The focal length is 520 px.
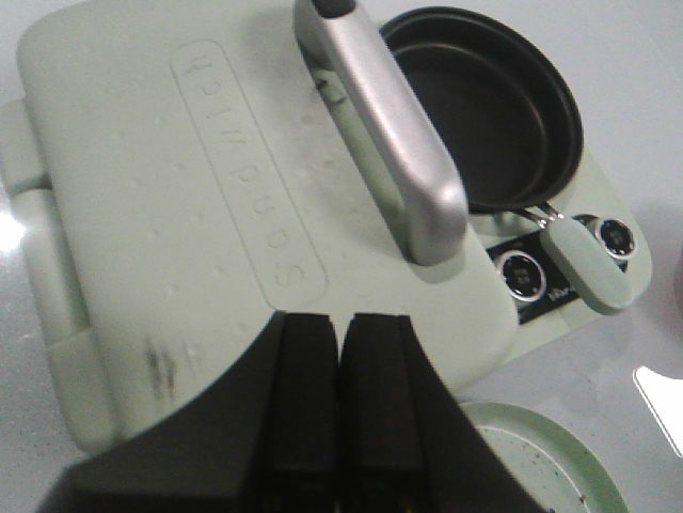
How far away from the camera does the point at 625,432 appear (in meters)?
0.377

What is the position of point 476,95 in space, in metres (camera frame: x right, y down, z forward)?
(0.100, -0.104, 0.393)

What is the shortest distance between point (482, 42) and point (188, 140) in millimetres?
263

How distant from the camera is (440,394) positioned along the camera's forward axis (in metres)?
0.088

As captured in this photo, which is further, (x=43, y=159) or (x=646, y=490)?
(x=646, y=490)

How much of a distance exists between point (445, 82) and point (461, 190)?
21.3 centimetres

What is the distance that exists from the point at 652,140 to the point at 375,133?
0.429 metres

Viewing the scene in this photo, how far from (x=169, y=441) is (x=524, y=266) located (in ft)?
0.894

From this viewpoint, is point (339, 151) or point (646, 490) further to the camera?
point (646, 490)

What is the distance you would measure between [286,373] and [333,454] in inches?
0.84

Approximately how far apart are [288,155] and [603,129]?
0.384 m

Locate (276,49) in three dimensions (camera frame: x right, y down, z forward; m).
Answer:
(-0.031, -0.088, 0.252)

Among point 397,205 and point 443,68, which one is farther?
point 443,68

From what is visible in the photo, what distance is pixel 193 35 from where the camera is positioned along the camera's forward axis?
0.252 meters

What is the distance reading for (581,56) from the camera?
537 millimetres

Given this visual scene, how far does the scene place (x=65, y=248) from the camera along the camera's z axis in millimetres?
238

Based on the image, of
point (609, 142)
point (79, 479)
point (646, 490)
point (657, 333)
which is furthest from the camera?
point (609, 142)

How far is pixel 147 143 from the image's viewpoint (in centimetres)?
23.6

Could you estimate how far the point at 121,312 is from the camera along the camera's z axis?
213 millimetres

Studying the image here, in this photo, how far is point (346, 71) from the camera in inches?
8.21

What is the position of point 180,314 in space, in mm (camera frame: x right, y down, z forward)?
(-65, 32, 213)

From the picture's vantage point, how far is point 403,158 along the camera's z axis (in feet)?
0.647

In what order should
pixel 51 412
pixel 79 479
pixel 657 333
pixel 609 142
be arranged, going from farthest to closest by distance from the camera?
pixel 609 142
pixel 657 333
pixel 51 412
pixel 79 479
